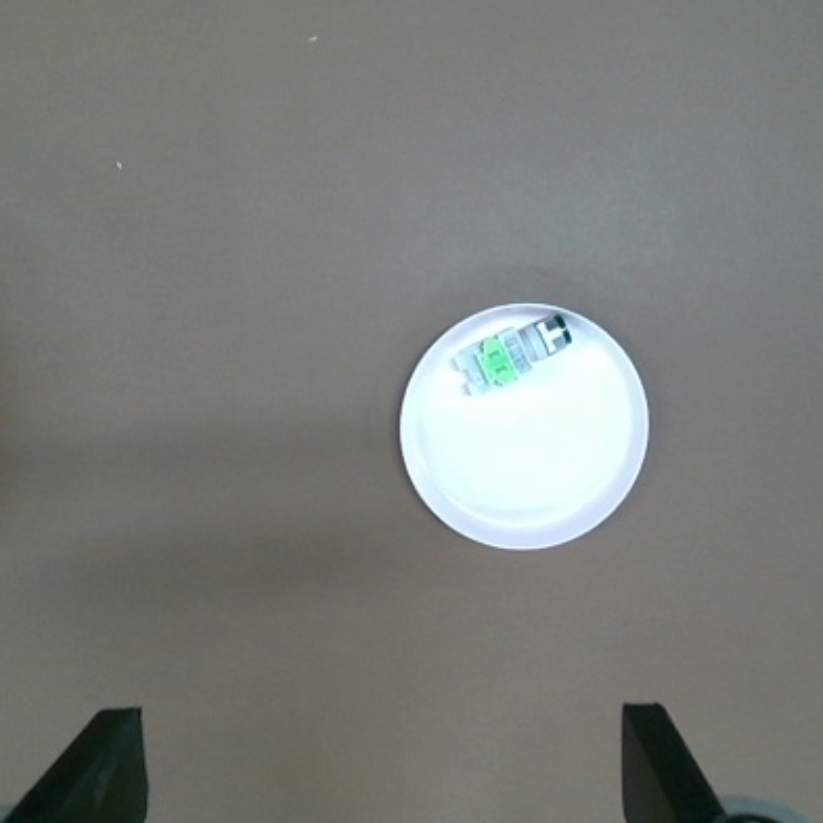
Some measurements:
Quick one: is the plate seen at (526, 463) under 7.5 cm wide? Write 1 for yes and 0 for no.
0

